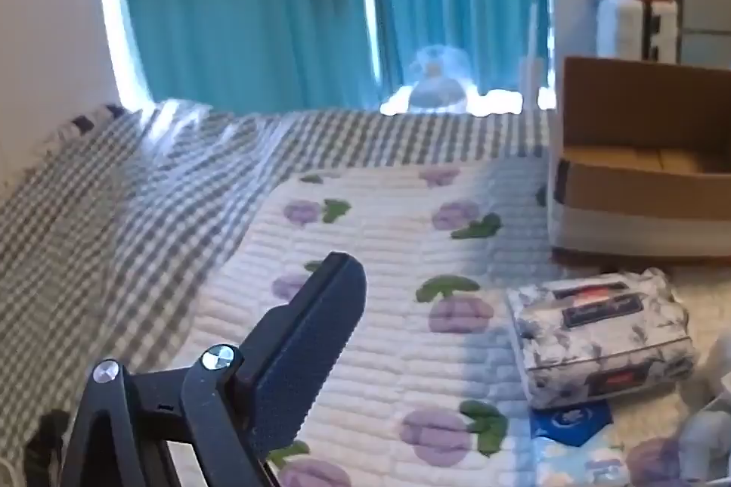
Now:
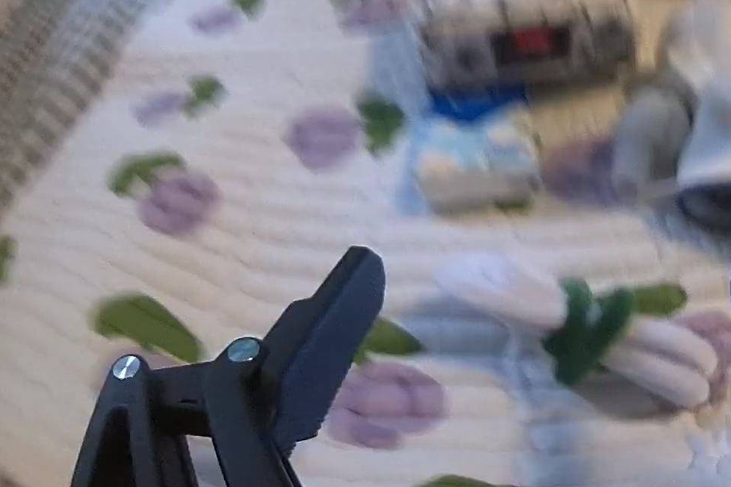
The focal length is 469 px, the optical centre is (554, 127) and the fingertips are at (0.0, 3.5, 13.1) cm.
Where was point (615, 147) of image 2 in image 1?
[682, 453]
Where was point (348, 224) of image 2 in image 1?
out of view
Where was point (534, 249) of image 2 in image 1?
out of view
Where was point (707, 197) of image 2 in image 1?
out of view
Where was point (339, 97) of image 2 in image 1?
[444, 402]
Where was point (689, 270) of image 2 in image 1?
out of view
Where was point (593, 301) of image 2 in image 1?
out of view
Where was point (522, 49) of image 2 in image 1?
[610, 382]
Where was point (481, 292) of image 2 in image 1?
out of view
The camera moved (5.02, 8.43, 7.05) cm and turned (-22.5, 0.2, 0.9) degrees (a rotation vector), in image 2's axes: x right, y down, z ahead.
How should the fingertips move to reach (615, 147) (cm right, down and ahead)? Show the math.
In image 1: (682, 453)
Lens distortion: too large to triangulate
Depth: about 20.6 cm
Right of the camera = (x - centre x) * depth / focal length = (615 - 554) * 20.6 / 469 = 2.7 cm
Down from the camera = (y - centre y) * depth / focal length = (147 - 127) * 20.6 / 469 = 0.9 cm
From the fingertips = (right, down, depth) - fingertips = (2.7, 0.9, 20.6) - (0.0, 3.5, 13.1) = (2.7, -2.6, 7.5) cm
Would the fingertips close on that exact spot? no
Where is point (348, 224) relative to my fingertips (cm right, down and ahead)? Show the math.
In image 1: out of view, so can't triangulate
Depth: about 19.1 cm
Right of the camera: about -9.1 cm
Down from the camera: about 4.3 cm
From the fingertips = (right, down, depth) - fingertips = (-9.1, 4.3, 19.1) - (0.0, 3.5, 13.1) = (-9.1, 0.8, 6.0) cm
Would the fingertips close on that exact spot? no
